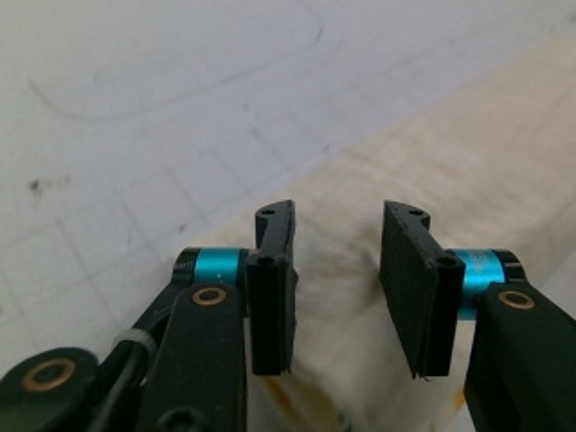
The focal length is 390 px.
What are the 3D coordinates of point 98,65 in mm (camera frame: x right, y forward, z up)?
(-84, 174, 67)

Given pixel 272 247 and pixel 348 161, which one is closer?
pixel 272 247

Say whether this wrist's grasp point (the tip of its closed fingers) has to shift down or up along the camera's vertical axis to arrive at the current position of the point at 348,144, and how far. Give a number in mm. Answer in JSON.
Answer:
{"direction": "up", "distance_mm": 37}

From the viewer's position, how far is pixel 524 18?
0.26 meters

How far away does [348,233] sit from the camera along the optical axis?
133 mm

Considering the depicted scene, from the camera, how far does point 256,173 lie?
15.3 centimetres

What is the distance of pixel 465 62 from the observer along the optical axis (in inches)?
8.60

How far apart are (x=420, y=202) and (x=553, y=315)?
0.298ft

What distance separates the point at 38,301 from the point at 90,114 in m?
0.08

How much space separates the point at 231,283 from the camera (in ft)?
0.27

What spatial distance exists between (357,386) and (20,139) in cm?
14.6

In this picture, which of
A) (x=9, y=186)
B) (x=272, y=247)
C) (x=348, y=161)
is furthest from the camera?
(x=348, y=161)

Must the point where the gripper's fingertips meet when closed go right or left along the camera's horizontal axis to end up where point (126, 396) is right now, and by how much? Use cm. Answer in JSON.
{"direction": "left", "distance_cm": 3.8}

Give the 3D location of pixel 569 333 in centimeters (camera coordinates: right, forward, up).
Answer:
(4.5, 6.0, -1.9)

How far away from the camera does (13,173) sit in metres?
0.14

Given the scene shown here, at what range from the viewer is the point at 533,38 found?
0.25m

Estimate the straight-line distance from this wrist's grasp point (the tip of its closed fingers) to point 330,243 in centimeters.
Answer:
1.8

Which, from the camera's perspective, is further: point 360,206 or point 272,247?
point 360,206

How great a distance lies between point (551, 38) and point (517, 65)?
0.06 metres

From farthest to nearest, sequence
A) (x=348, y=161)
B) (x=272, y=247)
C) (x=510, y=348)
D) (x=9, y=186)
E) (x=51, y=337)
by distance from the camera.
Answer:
1. (x=348, y=161)
2. (x=9, y=186)
3. (x=51, y=337)
4. (x=272, y=247)
5. (x=510, y=348)

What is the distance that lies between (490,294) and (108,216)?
11.8 centimetres

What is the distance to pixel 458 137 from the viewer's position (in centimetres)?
18.0

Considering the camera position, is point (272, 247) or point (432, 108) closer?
point (272, 247)

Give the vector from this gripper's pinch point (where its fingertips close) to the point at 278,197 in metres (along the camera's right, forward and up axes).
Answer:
(-0.018, 0.036, 0.013)

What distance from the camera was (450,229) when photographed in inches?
5.65

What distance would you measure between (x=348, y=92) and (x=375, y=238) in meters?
0.09

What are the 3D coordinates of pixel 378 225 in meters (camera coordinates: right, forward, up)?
(0.032, 0.137, -0.003)
